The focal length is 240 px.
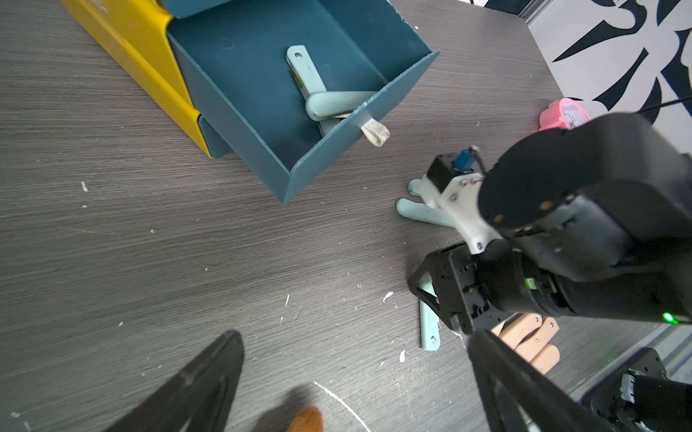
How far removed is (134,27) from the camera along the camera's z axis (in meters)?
0.15

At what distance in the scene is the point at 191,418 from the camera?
0.251ft

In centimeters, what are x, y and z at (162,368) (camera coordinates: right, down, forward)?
(-15.5, 12.3, 19.7)

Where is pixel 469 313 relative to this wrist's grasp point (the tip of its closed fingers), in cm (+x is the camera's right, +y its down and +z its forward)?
(9.2, 2.7, 9.4)

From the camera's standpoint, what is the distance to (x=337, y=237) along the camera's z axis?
28.3 centimetres

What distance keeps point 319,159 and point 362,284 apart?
158 mm

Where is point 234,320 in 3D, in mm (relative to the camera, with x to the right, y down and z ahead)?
(-109, 98, 224)

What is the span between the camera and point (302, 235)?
27.0cm

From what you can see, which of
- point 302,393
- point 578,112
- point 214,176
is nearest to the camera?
point 302,393

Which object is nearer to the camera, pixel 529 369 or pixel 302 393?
pixel 529 369

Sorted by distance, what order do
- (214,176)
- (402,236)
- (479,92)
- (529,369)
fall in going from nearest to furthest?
(529,369)
(214,176)
(402,236)
(479,92)

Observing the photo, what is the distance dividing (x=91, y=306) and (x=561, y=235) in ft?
1.07

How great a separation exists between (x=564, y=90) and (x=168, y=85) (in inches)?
33.16

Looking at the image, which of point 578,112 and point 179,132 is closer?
point 179,132

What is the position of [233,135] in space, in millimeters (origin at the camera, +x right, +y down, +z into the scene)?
(-82, -48, 169)

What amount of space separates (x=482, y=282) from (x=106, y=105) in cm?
38.8

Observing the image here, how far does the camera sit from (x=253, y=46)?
21.7cm

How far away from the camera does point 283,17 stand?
0.24 meters

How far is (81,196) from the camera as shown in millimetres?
215

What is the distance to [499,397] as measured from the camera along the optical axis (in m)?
0.08

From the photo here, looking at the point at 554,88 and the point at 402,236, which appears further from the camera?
the point at 554,88

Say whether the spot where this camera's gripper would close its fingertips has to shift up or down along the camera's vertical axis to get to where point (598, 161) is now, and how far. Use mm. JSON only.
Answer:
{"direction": "up", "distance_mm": 68}

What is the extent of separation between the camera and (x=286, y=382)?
223mm

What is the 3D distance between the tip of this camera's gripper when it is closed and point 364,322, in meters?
0.18

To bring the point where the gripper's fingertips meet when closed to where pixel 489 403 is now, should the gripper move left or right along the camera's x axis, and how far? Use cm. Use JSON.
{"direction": "right", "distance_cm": 4.8}

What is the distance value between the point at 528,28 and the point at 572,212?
80.1 cm

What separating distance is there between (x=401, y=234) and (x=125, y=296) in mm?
281
